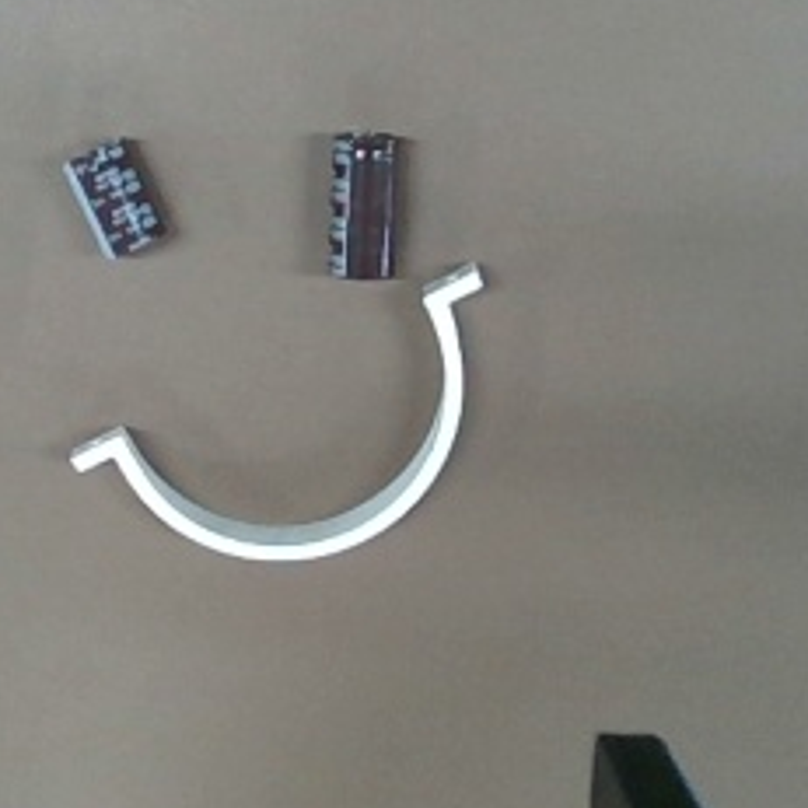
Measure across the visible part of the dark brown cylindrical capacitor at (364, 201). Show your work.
Real span ≈ 6.1 cm
Endpoints: (361, 278), (367, 135)
Span in pixels = √((367 - 361)² + (278 - 135)²) = 143 px
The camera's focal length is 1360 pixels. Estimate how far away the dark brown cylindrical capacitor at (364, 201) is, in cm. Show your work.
Depth = focal length × real span / span in pixels = 1360 × 6.1 / 143 = 58.0 cm
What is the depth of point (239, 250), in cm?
61.0
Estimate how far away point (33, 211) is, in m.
0.610
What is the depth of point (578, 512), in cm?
62.6
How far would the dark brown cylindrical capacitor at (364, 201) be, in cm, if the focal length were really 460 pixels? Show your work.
Depth = focal length × real span / span in pixels = 460 × 6.1 / 143 = 19.6 cm
